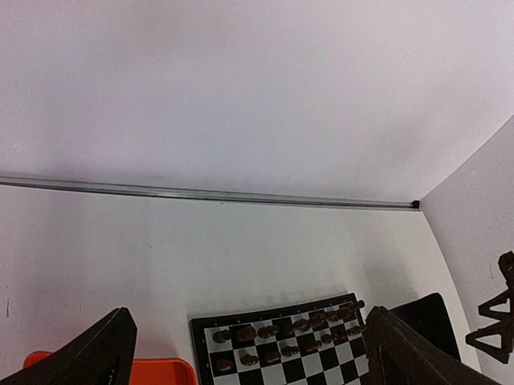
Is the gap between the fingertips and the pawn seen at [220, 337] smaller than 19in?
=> yes
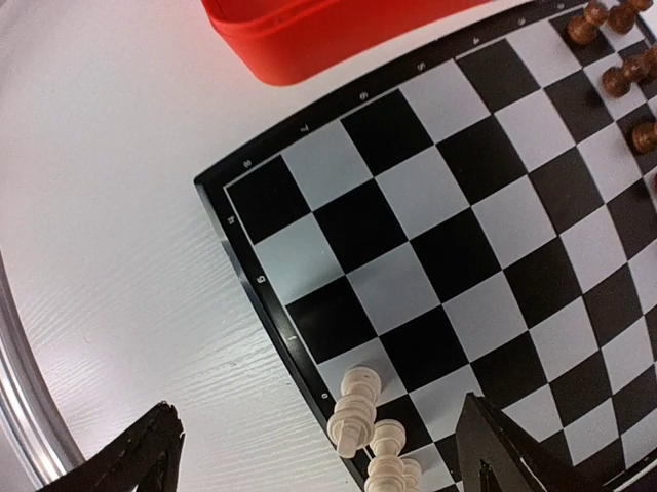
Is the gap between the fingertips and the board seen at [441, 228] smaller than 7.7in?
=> yes
